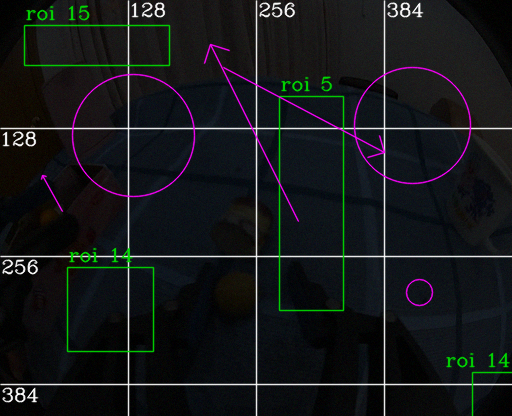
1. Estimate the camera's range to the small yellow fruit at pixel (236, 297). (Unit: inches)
3.9 inches
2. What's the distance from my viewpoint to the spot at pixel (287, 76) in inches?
52.2 inches
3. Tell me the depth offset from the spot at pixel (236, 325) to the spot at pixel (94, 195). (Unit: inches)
1.6 inches
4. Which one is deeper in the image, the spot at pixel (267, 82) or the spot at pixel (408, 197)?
the spot at pixel (267, 82)
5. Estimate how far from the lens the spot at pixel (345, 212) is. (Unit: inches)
5.8 inches
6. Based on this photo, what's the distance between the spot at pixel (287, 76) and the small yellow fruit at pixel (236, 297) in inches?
70.5 inches
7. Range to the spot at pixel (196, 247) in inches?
5.6 inches
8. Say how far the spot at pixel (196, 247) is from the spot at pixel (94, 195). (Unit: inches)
4.7 inches
